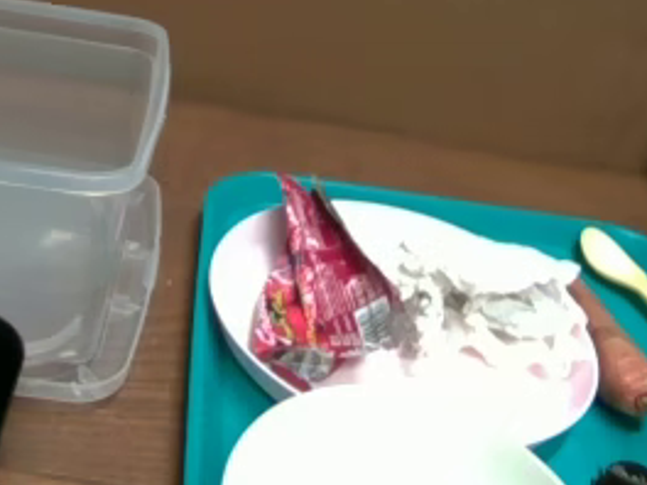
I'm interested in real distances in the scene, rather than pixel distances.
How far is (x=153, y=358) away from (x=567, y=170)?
40.7 centimetres

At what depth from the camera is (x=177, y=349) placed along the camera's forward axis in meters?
0.360

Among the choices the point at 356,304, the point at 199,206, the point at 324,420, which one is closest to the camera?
the point at 324,420

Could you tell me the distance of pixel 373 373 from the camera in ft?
1.181

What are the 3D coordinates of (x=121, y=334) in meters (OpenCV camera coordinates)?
(-0.091, 0.041, 0.350)

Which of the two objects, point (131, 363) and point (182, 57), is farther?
point (182, 57)

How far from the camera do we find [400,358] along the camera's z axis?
1.194 feet

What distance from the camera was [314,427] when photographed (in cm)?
28.3

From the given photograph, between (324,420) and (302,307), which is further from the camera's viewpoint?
(302,307)

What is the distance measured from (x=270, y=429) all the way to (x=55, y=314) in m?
0.113

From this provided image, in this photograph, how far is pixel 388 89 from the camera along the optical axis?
2.004ft

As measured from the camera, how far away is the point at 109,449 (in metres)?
0.303

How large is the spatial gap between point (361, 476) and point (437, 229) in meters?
0.195

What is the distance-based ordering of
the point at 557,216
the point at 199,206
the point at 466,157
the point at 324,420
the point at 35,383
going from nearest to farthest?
the point at 324,420 < the point at 35,383 < the point at 199,206 < the point at 557,216 < the point at 466,157

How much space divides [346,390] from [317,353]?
2.36 inches

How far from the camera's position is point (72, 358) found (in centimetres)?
32.4

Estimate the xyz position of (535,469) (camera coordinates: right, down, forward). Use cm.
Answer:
(6.9, 7.6, 28.2)

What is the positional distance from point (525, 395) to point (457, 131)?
0.987 ft

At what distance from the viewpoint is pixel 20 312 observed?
1.047 ft

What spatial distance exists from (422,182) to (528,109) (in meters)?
0.123

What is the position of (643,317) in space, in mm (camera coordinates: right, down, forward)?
(175, 41, 474)

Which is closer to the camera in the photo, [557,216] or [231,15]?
[557,216]

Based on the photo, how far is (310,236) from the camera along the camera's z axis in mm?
397
